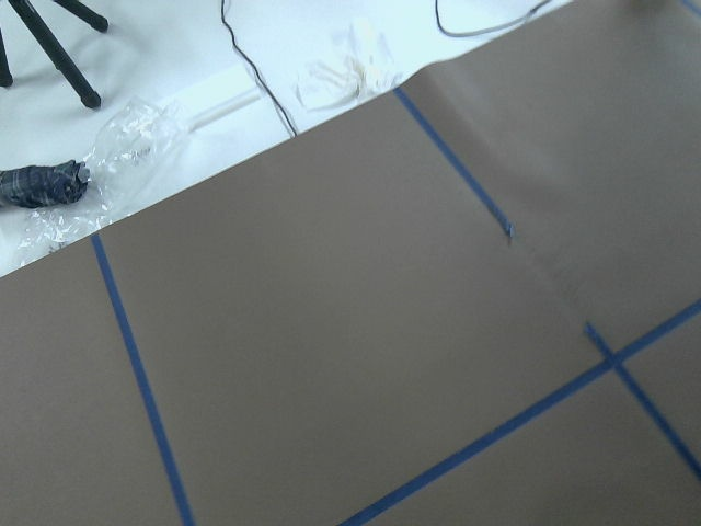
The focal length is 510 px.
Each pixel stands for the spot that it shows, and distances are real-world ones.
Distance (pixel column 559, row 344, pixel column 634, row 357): 0.068 m
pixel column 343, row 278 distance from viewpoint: 0.528 m
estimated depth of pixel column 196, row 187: 0.591 m
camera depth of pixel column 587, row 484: 0.428 m
